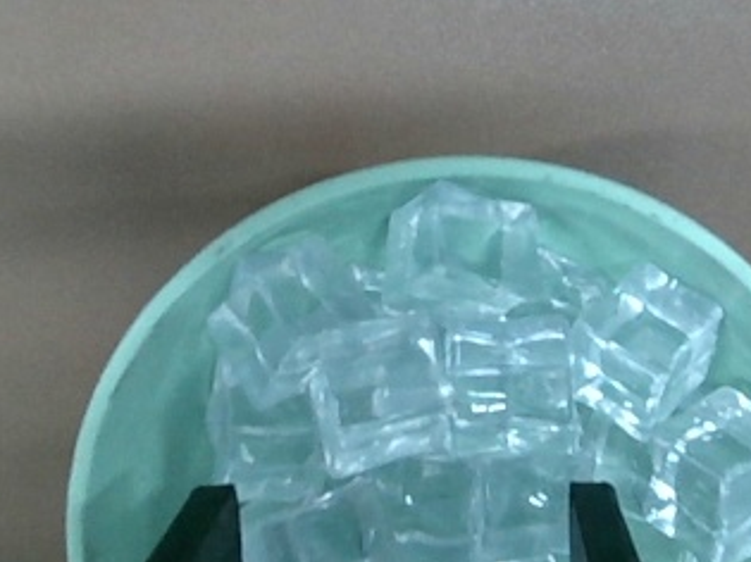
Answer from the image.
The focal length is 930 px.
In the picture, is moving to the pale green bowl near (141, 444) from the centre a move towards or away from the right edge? Away from.
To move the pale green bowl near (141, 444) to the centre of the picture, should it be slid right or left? Right.
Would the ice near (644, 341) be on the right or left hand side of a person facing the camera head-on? Left.
